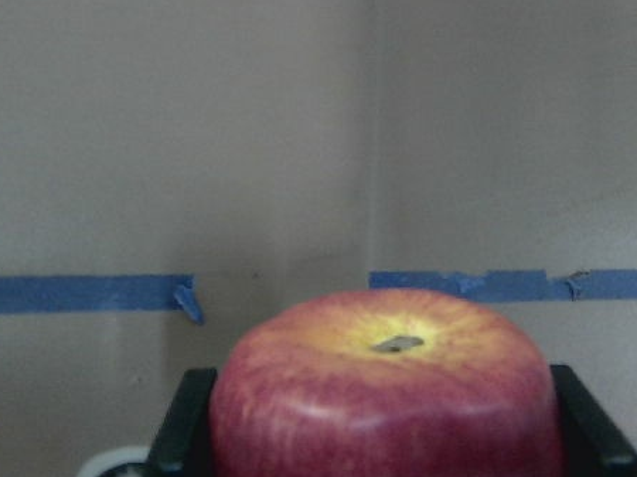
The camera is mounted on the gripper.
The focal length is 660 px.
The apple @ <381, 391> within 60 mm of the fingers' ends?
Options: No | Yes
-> Yes
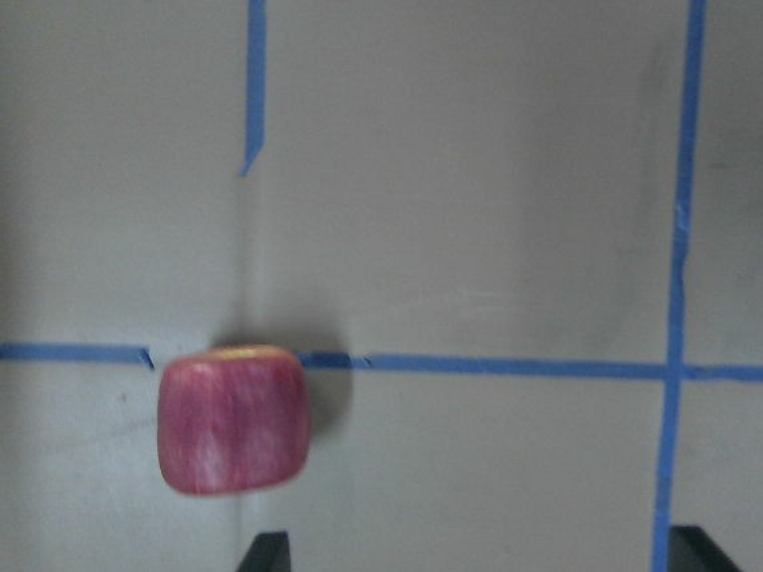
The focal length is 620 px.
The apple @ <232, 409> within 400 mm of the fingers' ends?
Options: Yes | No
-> Yes
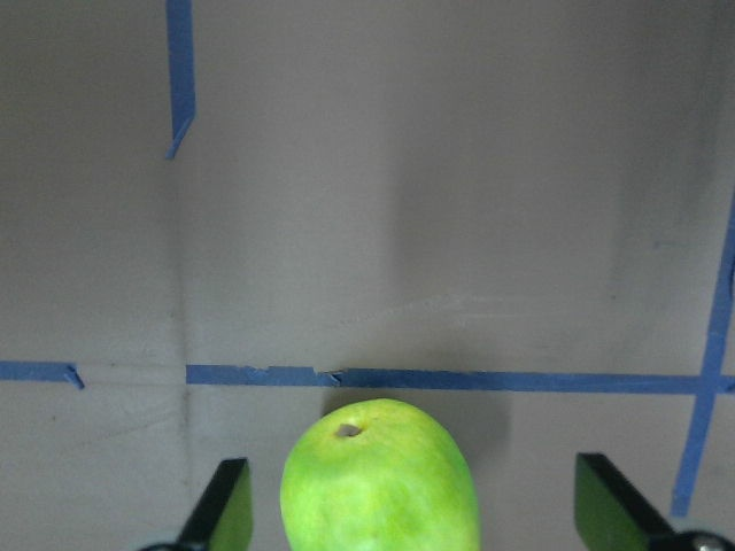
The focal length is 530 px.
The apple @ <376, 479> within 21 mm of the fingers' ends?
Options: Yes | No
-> No
